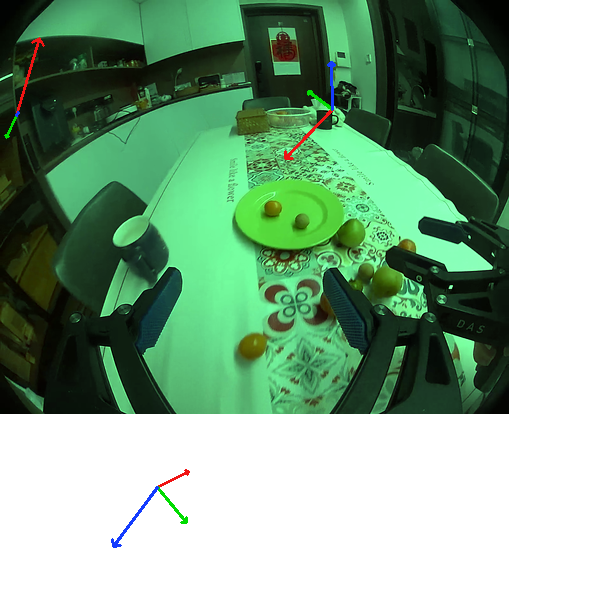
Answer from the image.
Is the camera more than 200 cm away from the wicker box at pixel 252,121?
No.

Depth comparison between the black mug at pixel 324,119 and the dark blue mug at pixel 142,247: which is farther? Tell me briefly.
Probably the black mug.

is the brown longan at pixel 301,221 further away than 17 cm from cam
Yes.

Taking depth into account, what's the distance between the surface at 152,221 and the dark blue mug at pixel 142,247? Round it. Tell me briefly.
Around 19 cm, point to point.

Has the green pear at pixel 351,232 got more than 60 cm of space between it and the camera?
No.

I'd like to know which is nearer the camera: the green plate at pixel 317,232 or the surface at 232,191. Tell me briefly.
Should be the green plate at pixel 317,232.

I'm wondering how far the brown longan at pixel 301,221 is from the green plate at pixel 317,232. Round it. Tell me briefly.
Roughly 4 cm in a straight line.

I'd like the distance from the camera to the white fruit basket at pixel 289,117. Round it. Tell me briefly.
About 90 cm from the camera.

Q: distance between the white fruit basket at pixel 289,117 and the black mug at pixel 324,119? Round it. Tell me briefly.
Straight line: 19 cm.

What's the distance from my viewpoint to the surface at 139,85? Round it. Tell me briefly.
165 cm, roughly.

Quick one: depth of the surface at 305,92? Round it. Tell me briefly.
Maybe 205 cm.

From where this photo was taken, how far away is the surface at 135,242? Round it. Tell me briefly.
Its depth is about 27 cm.

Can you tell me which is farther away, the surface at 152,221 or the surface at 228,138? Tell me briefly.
The more distant is the surface at 228,138.

